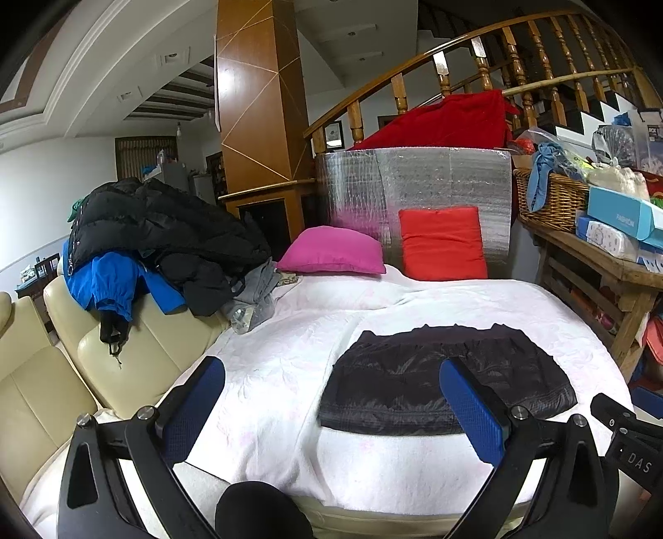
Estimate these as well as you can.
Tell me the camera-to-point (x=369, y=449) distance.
Approximately 14.8 inches

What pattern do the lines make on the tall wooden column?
Crisscrossing diagonal lines

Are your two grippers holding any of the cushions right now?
No, neither gripper is holding a cushion.

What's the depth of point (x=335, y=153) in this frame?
Approximately 45.0 inches

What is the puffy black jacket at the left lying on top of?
It is lying over the back of the cream seat, on top of some bright blue clothing.

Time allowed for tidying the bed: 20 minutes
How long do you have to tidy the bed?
20 minutes

